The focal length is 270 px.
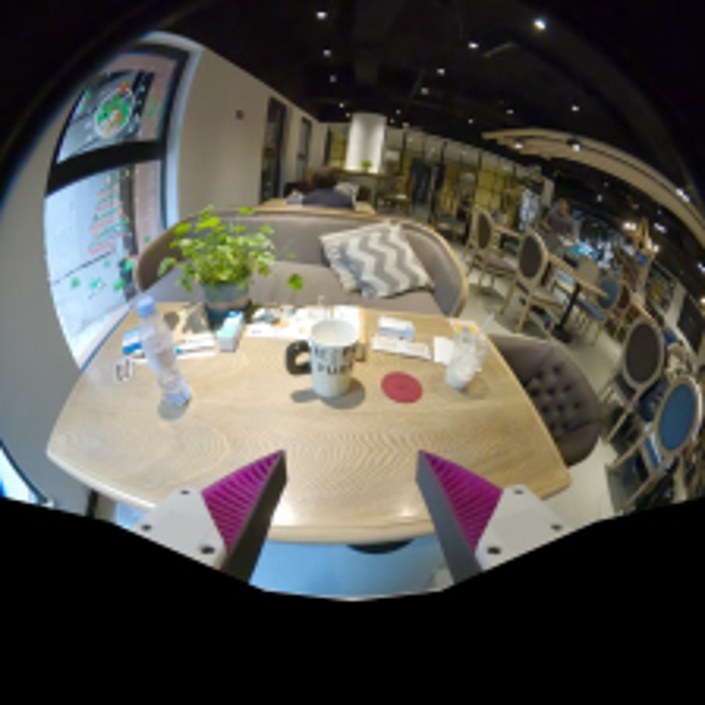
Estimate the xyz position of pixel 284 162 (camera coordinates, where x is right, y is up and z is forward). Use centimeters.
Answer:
(-119.2, 324.5, 378.6)

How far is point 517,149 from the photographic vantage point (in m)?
3.980

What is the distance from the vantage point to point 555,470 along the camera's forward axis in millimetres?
415

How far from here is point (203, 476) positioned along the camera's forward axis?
1.151 ft

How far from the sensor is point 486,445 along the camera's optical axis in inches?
18.53

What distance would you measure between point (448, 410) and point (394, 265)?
3.357ft

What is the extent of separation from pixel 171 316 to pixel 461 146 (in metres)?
6.669

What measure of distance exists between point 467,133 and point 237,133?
16.384 feet

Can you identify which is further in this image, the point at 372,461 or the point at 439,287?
the point at 439,287

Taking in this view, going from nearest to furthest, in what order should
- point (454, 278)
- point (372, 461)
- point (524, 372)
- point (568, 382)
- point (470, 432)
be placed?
1. point (372, 461)
2. point (470, 432)
3. point (568, 382)
4. point (524, 372)
5. point (454, 278)

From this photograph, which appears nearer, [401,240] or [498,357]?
[498,357]

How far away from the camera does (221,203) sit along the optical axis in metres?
2.147

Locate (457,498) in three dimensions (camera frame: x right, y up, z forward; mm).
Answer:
(42, -61, 95)

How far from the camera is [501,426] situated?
511 millimetres

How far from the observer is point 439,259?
4.738ft

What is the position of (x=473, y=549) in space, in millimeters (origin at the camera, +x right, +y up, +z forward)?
(37, -61, 62)

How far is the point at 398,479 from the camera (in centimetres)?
40.2

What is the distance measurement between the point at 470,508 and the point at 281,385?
0.488m

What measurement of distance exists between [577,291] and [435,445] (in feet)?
10.205

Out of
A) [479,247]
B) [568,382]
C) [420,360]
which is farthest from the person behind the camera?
[479,247]

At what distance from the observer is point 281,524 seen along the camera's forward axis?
32.0 centimetres

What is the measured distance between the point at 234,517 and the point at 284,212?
5.556 ft

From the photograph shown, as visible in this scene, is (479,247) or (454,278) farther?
(479,247)
